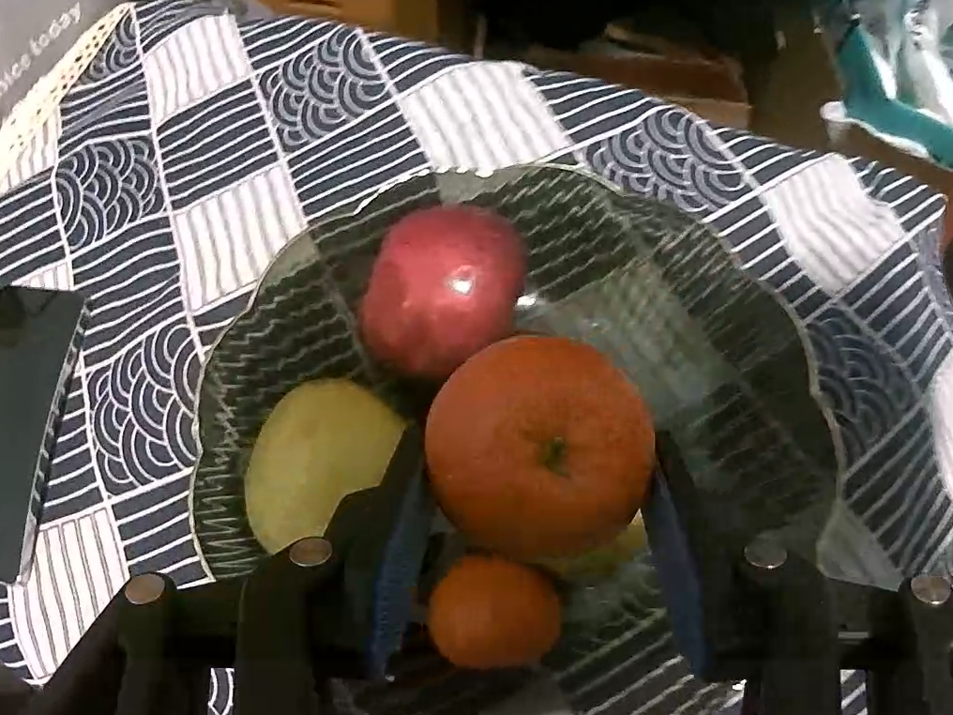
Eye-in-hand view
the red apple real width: 5.8 centimeters
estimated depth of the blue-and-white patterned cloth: 30.7 centimeters
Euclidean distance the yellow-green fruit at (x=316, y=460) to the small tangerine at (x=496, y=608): 7.8 centimeters
